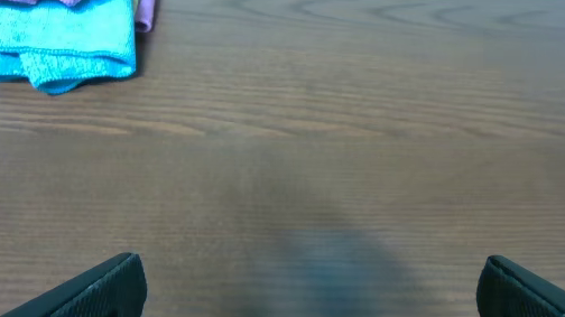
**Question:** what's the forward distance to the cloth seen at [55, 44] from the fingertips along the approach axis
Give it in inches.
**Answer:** Something like 10.1 inches.

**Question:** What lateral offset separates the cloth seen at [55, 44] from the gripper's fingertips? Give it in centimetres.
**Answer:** Maybe 22.6 centimetres to the left.

